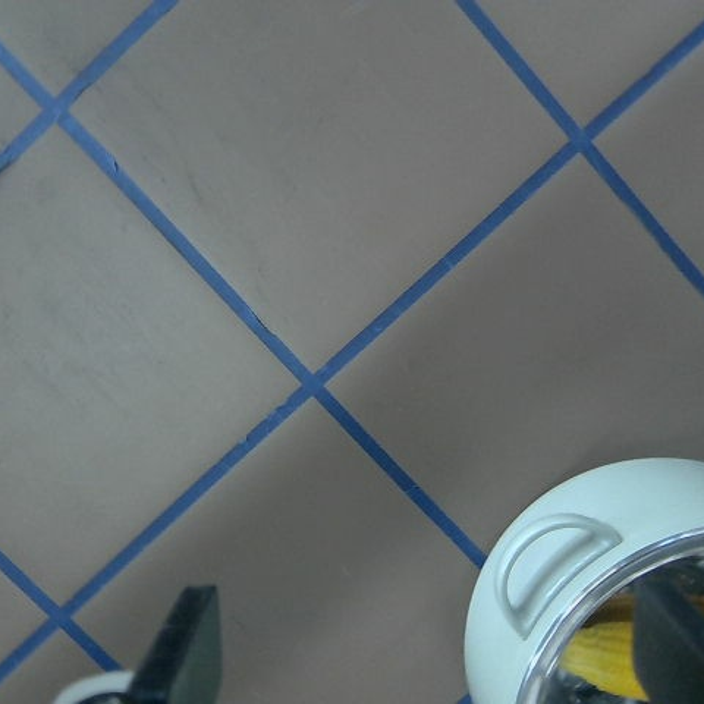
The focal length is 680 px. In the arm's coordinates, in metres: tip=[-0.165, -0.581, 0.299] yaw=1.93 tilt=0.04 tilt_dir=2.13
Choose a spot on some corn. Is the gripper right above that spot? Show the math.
Corn: pixel (596, 656)
Going straight down, the gripper lands at: (370, 396)
Gap right in the picture ≈ 0.132 m
Gap up in the picture ≈ -0.149 m
Picture right, in the arm's axes = (cos(yaw), sin(yaw)) = (cos(1.93), sin(1.93)) = (-0.352, 0.936)
Picture up, in the arm's axes = (-sin(yaw), cos(yaw)) = (-0.936, -0.352)
Move = gap right × picture right + gap up × picture up = 0.132 × (-0.352, 0.936) + (-0.149) × (-0.936, -0.352) = (0.093, 0.176) m
Goal = tip + move = (-0.165, -0.581) + (0.093, 0.176) = (-0.072, -0.405) m
Distance to move = √(0.093² + 0.176²) = 0.199 m
Lined up (within 0.02 m)? 0.199 ≥ 0.02, so no
